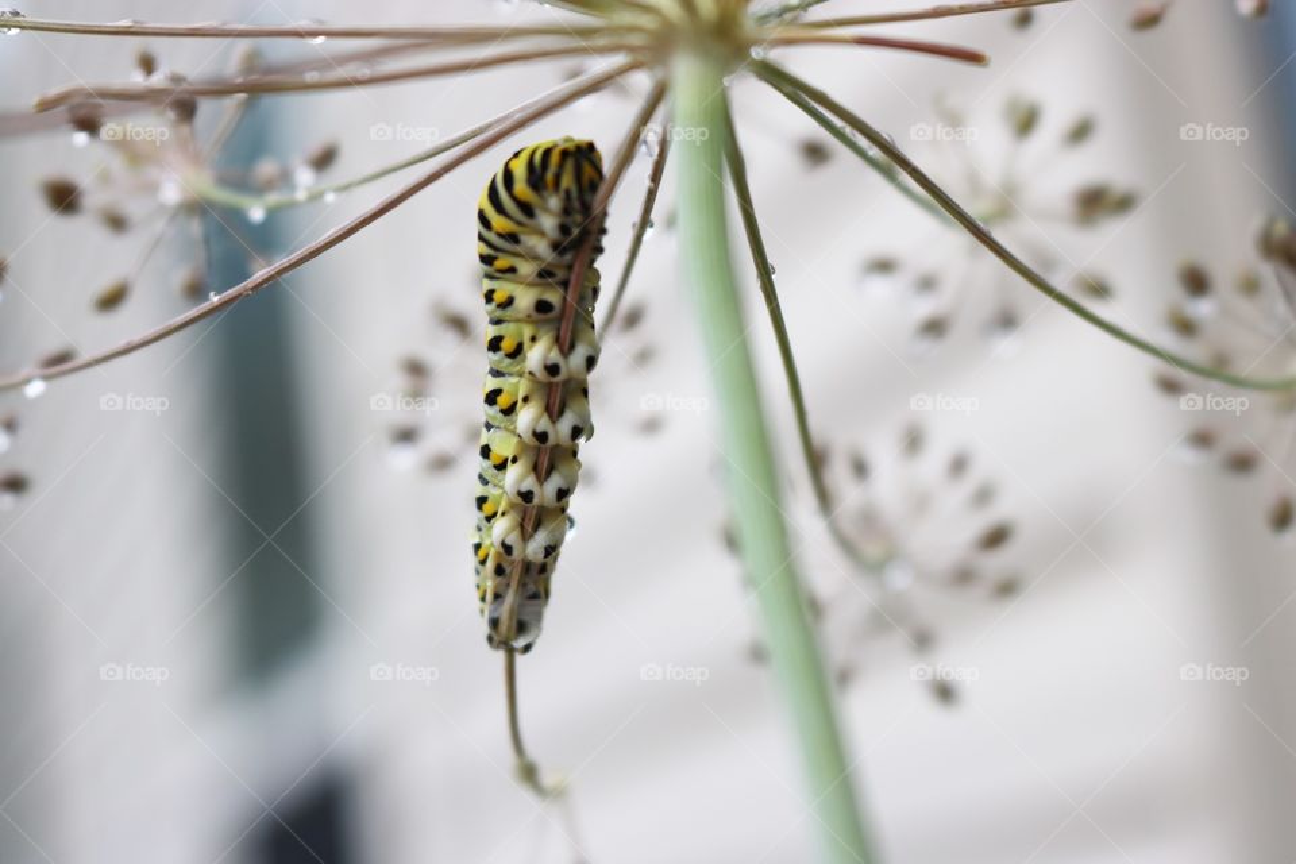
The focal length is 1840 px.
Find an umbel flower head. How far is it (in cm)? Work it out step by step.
Pixel: (906, 550)
Edges: (847, 685), (944, 450)
Span in pixels = √((944 - 847)² + (685 - 450)²) = 254 px
Physical span ≈ 2.2 cm
Depth = focal length · physical span / span in pixels = 1840 · 2.2 / 254 = 15.9 cm
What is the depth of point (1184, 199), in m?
0.22
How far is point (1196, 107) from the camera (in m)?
0.22
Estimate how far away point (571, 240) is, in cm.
8.5
